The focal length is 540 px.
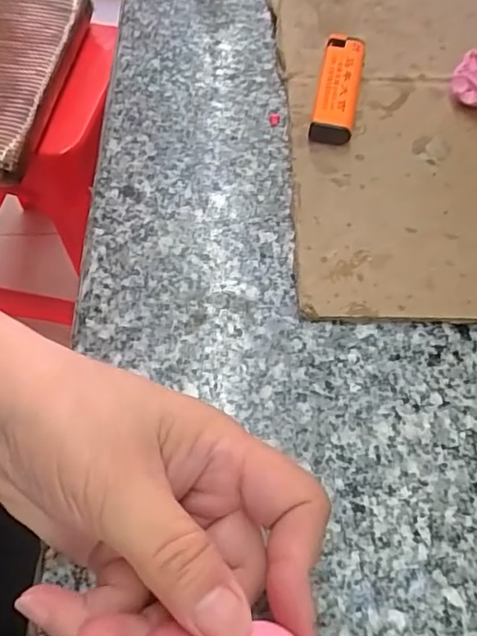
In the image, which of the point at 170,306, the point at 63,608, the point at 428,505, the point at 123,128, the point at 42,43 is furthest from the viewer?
the point at 42,43

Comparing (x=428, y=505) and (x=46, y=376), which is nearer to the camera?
(x=46, y=376)

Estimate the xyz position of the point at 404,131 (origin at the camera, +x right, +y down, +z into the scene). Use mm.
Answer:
(94, -106, 306)

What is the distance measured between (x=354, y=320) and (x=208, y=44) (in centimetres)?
22.0

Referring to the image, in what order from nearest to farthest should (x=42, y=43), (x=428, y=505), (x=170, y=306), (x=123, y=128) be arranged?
(x=428, y=505)
(x=170, y=306)
(x=123, y=128)
(x=42, y=43)

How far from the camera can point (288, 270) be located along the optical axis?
0.264 meters

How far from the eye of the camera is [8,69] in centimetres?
69.2

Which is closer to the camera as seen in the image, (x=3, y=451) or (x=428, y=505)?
(x=3, y=451)

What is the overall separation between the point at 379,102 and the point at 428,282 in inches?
4.94

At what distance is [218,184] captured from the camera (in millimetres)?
291

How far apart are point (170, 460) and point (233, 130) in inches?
8.33

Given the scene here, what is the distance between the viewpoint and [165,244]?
0.886 feet

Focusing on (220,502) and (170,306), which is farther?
(170,306)

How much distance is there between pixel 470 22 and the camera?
1.160 feet

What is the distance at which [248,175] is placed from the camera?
0.294 m

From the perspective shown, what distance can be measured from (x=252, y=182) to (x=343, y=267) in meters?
0.073

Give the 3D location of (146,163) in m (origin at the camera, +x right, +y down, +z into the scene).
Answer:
(-0.051, -0.086, 0.297)

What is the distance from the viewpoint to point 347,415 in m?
0.230

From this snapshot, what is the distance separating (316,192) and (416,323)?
0.087 metres

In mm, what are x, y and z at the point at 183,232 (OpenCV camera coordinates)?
(-28, -44, 274)

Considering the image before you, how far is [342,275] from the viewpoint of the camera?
258mm

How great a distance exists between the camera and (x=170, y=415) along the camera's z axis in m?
0.169

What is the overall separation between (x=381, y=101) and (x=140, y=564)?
28.1 cm
